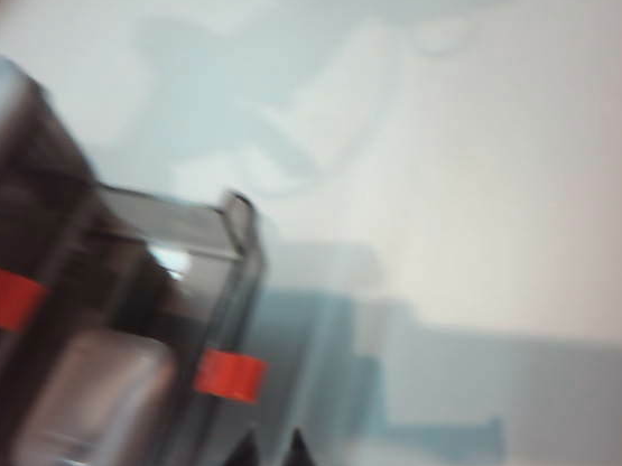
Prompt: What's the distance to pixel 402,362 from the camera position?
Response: Approximately 25.7 centimetres.

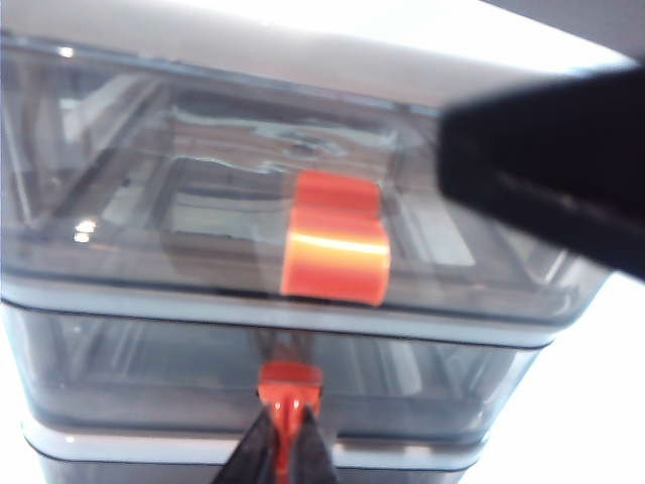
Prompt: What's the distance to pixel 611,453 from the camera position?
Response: Approximately 21.1 centimetres.

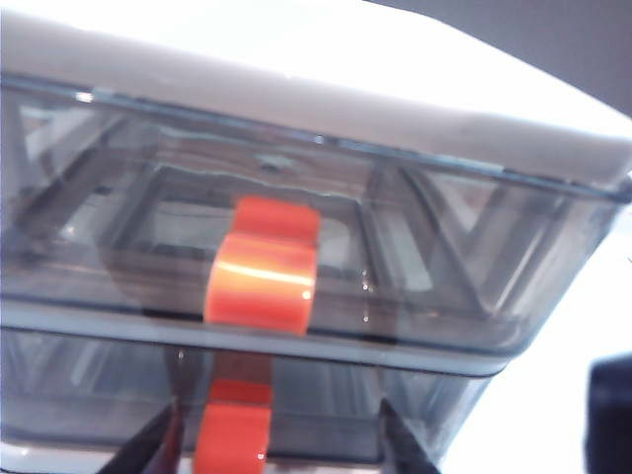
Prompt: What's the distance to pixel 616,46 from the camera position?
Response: Approximately 42.6 centimetres.

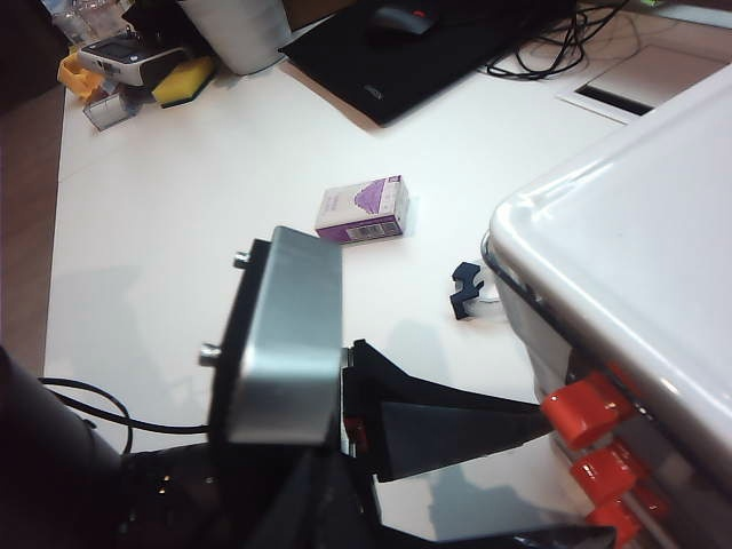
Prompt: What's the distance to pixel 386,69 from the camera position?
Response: Approximately 62.3 centimetres.

